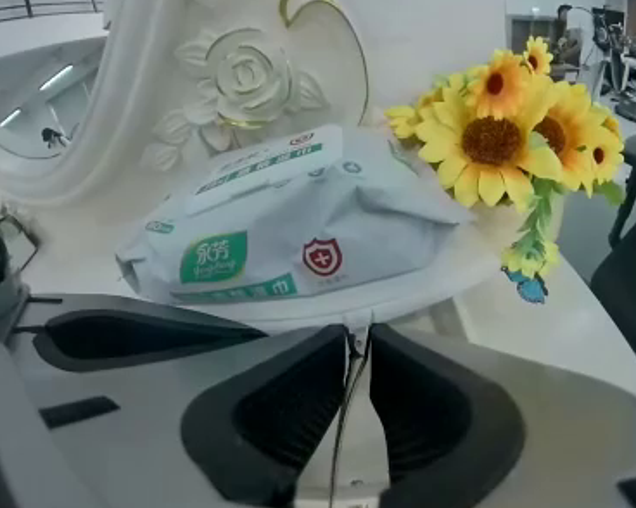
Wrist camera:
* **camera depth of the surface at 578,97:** 10 cm
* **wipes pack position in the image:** 294,215
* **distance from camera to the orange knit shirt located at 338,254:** not in view
